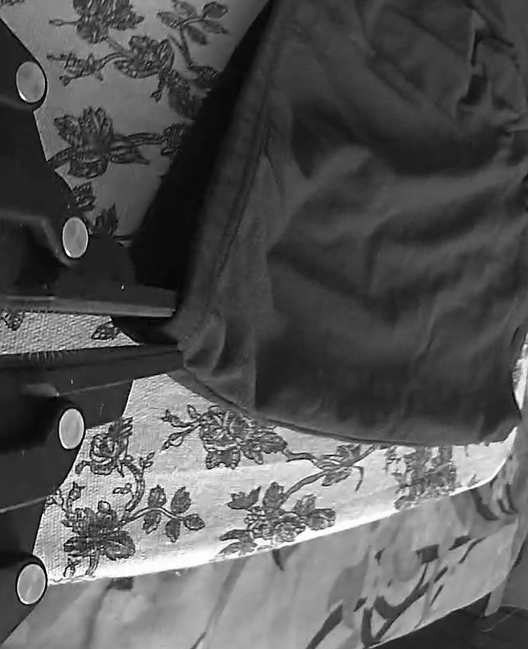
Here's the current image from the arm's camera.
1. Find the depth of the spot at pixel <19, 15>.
0.105 metres
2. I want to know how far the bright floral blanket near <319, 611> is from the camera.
0.623 metres
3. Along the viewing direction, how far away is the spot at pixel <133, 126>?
0.132 metres
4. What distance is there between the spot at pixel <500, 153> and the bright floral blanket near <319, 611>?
0.625 metres
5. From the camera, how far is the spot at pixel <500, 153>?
0.256 metres
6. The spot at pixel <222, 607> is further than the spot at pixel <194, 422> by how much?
0.348 metres
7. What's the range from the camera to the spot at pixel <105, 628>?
0.409 metres
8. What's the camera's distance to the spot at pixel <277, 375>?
0.162 metres
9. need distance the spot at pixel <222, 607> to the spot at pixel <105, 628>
0.145 metres
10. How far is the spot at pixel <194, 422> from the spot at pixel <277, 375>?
0.031 metres
